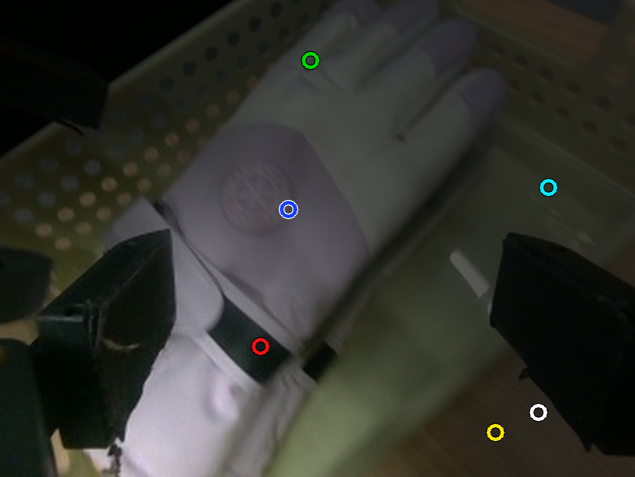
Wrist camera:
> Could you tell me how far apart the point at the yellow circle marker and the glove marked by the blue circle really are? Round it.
13 cm.
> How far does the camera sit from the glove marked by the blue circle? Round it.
17 cm.
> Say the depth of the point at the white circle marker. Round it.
18 cm.
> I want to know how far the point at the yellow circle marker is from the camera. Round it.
18 cm.
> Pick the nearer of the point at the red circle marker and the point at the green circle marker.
The point at the red circle marker.
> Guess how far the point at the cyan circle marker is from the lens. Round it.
23 cm.
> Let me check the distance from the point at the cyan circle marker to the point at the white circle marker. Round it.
11 cm.
